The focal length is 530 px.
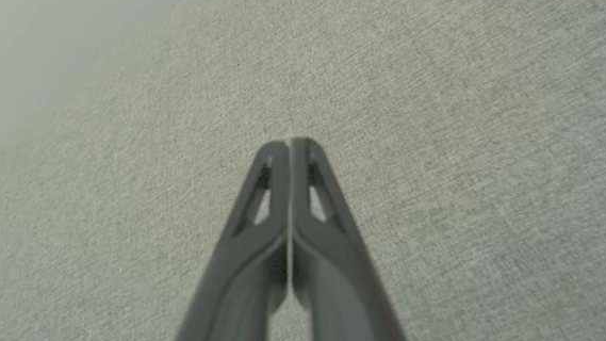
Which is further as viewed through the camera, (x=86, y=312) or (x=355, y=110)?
(x=86, y=312)

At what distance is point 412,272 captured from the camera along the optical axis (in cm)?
17.8

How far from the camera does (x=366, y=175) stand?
0.20m

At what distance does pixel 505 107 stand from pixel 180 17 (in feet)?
0.91

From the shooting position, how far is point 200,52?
32.7 centimetres

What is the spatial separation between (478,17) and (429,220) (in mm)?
87

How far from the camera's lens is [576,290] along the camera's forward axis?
5.95 inches

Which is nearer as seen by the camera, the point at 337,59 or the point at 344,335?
the point at 344,335

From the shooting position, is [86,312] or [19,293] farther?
[19,293]

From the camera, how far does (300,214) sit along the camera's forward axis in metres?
0.08

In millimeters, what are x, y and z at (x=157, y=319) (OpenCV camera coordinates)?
(-63, 64, 231)

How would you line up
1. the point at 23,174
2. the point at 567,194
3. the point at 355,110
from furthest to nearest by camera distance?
the point at 23,174, the point at 355,110, the point at 567,194

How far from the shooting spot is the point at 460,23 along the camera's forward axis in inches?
8.42

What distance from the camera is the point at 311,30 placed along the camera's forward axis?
26.8 cm

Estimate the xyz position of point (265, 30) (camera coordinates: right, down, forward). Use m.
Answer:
(-0.022, -0.080, 0.294)

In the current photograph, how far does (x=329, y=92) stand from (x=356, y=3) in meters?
0.06

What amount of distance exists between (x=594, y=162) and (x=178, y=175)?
18.6cm

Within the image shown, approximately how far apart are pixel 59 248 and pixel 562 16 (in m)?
0.28

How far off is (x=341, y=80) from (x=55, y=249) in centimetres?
19.7

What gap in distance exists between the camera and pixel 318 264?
76 mm

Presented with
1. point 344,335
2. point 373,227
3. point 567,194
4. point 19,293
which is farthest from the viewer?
point 19,293

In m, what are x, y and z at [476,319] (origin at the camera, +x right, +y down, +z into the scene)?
(0.050, 0.043, 0.161)

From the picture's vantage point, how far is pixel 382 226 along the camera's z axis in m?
0.19
